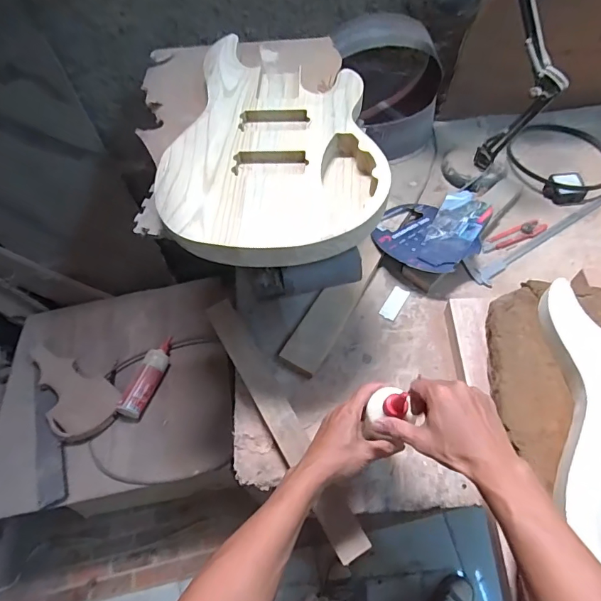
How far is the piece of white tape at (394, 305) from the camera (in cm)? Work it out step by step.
Opposite edges: (403, 289), (385, 319)
Physical size parallel to the image plane ≈ 7.0 cm
Apparent size = √((403 - 385)² + (319 - 289)²) = 35 px
Focal length ≈ 430 px
Distance from the camera = focal length · physical size / apparent size = 430 · 7.0 / 35 = 86.0 cm
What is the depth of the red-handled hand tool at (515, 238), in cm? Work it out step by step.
Opposite edges: (481, 249), (546, 223)
Physical size parallel to the image plane ≈ 14.7 cm
Apparent size = √((546 - 481)² + (249 - 223)²) = 70 px
Distance from the camera = focal length · physical size / apparent size = 430 · 14.7 / 70 = 90.3 cm
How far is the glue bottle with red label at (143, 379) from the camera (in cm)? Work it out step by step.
Opposite edges: (170, 338), (125, 417)
Physical size parallel to the image plane ≈ 24.9 cm
Apparent size = √((170 - 125)² + (417 - 338)²) = 91 px
Distance from the camera = focal length · physical size / apparent size = 430 · 24.9 / 91 = 117.7 cm
